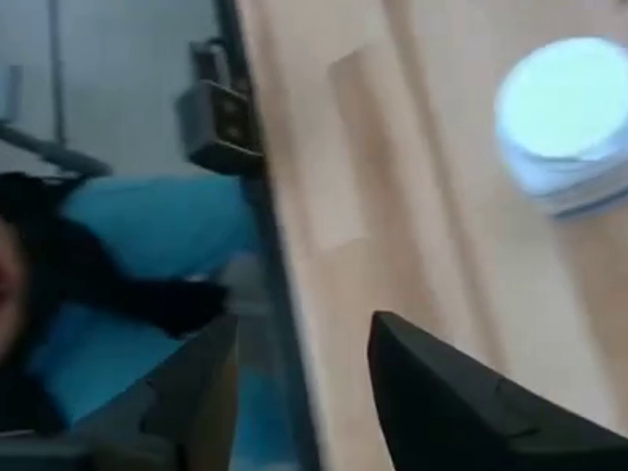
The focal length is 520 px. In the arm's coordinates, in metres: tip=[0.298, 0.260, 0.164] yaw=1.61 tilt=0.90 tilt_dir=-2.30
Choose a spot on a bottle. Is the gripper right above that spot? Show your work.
Bottle: pixel (581, 126)
Spot straight below the gripper: (530, 353)
Gap right in the picture: about 0.043 m
Gap up in the picture: about 0.065 m
Picture right, in the arm's axes = (cos(yaw), sin(yaw)) = (cos(1.61), sin(1.61)) = (-0.039, 0.999)
Picture up, in the arm's axes = (-sin(yaw), cos(yaw)) = (-0.999, -0.039)
Move = gap right * picture right + gap up * picture up = 0.043 * (-0.039, 0.999) + 0.065 * (-0.999, -0.039) = (-0.067, 0.040) m
New position = tip + move = (0.298, 0.260) + (-0.067, 0.040) = (0.231, 0.300) m
Distance to move = sqrt((-0.067)^2 + 0.040^2) = 0.078 m
Lined up (within 0.02 m)? 0.078 >= 0.02, so no
